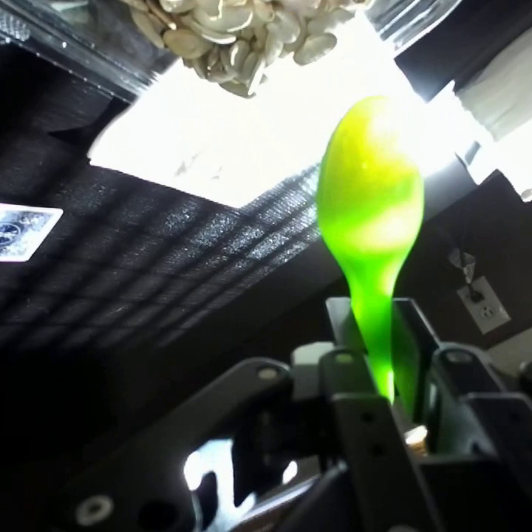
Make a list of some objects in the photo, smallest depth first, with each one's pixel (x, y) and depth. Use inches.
- pumpkin seed: [145, 25], 8.6 in
- pumpkin seed: [185, 43], 8.8 in
- white cloth: [186, 133], 13.2 in

